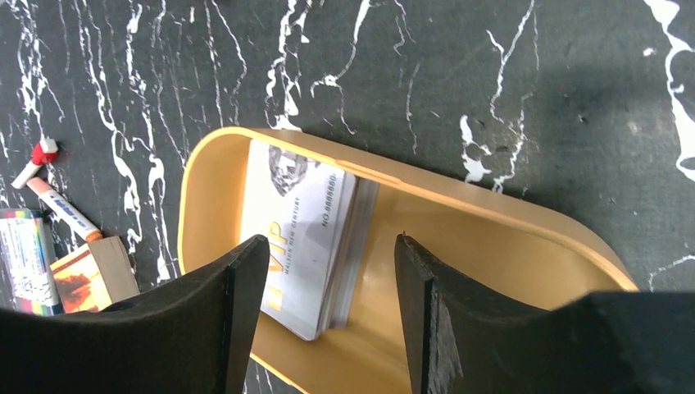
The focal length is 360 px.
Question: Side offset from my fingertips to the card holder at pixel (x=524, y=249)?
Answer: 7.5 centimeters right, roughly.

